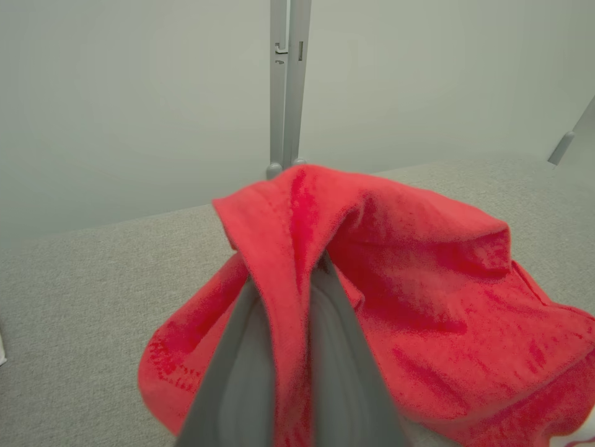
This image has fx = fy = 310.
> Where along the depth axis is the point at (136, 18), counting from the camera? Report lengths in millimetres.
approx. 452 mm
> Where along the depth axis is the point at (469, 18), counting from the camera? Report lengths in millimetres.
approx. 676 mm
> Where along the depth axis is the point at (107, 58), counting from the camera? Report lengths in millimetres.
approx. 468 mm
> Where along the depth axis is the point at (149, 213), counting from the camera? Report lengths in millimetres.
approx. 675 mm
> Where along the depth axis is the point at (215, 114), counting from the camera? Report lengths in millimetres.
approx. 600 mm
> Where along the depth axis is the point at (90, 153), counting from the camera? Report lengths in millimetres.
approx. 547 mm
